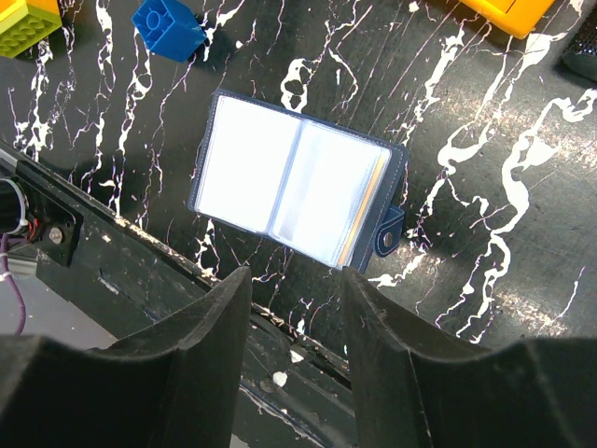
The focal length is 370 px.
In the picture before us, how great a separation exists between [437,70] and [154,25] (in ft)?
0.703

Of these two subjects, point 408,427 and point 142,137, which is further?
point 142,137

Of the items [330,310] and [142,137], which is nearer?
[330,310]

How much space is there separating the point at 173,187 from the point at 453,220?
24.5 cm

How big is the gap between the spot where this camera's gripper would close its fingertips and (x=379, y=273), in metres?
0.142

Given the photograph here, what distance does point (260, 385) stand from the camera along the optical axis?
1.115 feet

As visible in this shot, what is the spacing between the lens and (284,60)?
28.2 cm

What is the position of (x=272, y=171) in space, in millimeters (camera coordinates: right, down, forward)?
(-20, -44, 287)

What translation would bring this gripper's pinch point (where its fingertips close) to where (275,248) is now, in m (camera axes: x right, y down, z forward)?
(-0.018, -0.002, 0.160)

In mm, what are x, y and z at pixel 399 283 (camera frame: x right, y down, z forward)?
(75, 41, 271)

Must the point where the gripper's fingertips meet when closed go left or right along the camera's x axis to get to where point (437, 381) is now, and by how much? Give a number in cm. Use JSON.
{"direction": "right", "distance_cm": 2.0}

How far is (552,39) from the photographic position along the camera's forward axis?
21.3 centimetres

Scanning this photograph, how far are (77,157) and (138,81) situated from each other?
0.118 meters

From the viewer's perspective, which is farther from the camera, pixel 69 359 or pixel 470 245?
pixel 470 245

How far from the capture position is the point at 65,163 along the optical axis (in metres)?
0.403

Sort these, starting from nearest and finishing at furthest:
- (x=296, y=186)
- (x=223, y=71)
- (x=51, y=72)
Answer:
(x=296, y=186), (x=223, y=71), (x=51, y=72)

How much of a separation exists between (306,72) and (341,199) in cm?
10.1

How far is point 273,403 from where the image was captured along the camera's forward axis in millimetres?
335

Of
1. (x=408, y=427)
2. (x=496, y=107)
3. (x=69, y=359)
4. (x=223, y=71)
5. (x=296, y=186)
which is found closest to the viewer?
(x=69, y=359)

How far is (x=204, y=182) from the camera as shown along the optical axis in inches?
11.63

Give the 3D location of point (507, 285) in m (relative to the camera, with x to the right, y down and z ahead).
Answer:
(0.139, 0.038, 0.241)

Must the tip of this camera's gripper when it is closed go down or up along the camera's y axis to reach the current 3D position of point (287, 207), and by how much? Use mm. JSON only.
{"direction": "up", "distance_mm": 35}

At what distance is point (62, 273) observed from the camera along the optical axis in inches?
17.06

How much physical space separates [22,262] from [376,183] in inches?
18.21

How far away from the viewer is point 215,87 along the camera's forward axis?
310 mm

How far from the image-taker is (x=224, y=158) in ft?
0.956

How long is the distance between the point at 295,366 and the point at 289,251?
0.105m
